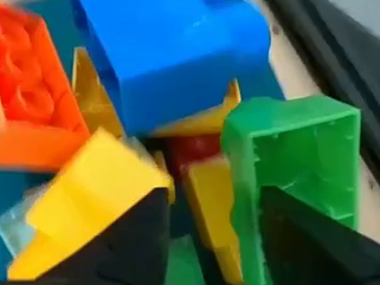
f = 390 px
What is the projected distance from the fingertips to the big blue brick seen at (157, 27) along the approach direction, in centimetres?
2.8cm
Would a 6cm advance of the TCP along its approach vector fall short of the orange brick seen at (14, 81)?
1: No
2: Yes
1
Looking at the image, how far left or right of the fingertips is the yellow brick seen at (85, 199)?
1: right 3.8cm
2: left 3.8cm
2
